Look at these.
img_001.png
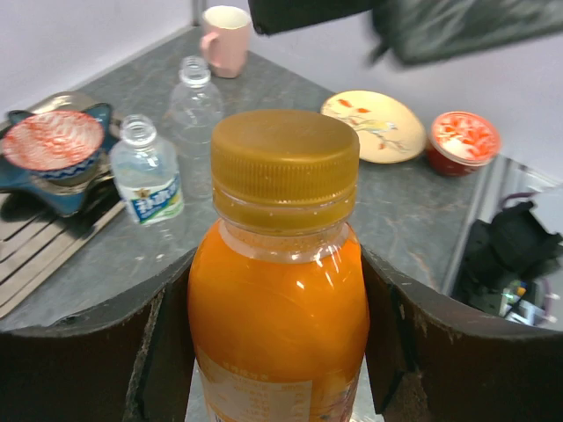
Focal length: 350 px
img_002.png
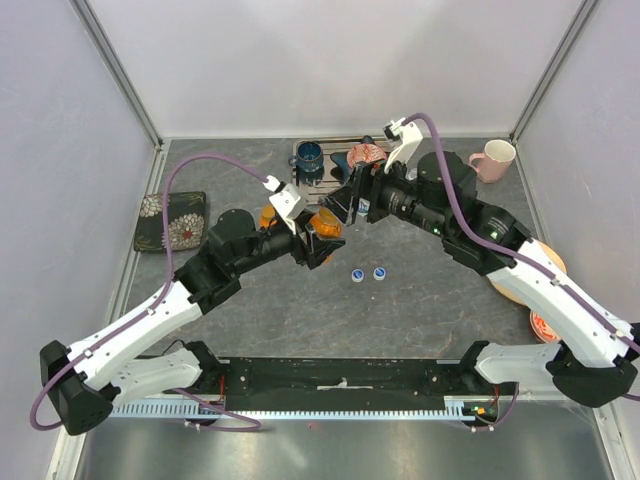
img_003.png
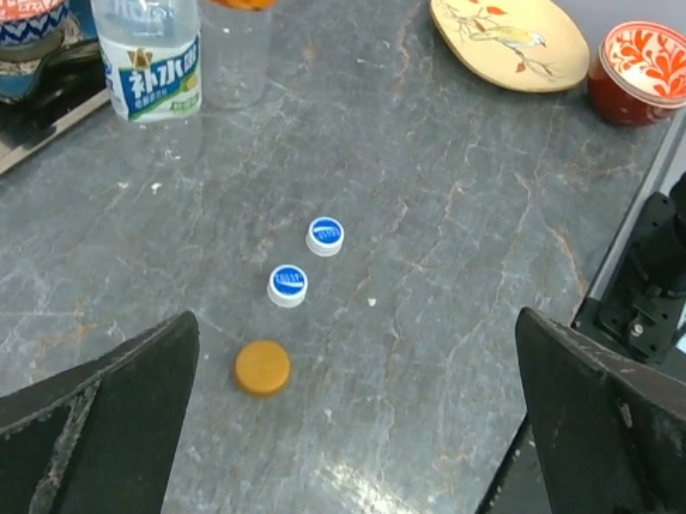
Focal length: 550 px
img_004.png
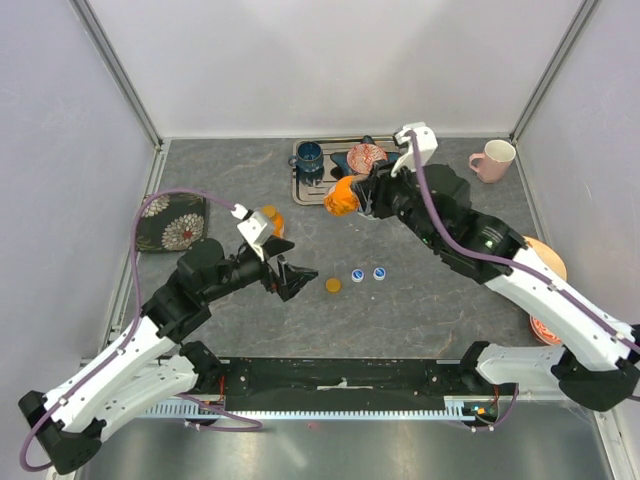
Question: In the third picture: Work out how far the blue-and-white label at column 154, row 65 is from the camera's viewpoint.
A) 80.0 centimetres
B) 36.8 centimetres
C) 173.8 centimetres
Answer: B) 36.8 centimetres

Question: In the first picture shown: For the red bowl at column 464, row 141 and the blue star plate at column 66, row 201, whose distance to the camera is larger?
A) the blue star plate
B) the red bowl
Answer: B) the red bowl

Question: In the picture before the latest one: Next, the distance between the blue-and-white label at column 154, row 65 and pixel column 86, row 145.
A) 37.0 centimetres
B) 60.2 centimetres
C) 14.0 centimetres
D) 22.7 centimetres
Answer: C) 14.0 centimetres

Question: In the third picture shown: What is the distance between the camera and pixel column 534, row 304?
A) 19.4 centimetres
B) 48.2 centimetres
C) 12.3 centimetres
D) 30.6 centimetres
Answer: B) 48.2 centimetres

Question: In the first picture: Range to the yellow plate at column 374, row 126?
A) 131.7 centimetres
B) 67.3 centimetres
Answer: B) 67.3 centimetres

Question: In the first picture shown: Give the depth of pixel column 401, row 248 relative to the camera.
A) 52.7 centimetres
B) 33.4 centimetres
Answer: A) 52.7 centimetres

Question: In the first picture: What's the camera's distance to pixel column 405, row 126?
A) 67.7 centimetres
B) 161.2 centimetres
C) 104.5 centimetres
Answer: A) 67.7 centimetres

